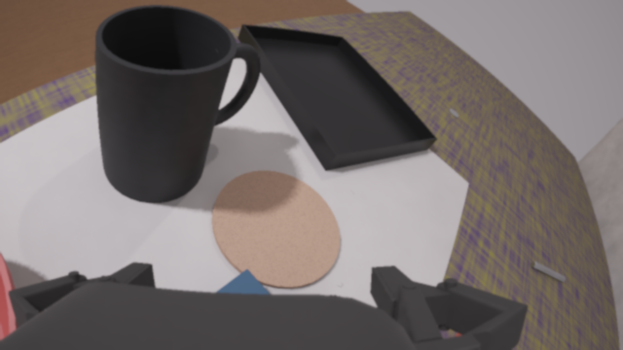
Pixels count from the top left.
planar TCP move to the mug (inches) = left 1.7 / up 2.8
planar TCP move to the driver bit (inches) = right 12.4 / down 3.5
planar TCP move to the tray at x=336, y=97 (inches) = right 2.2 / up 4.3
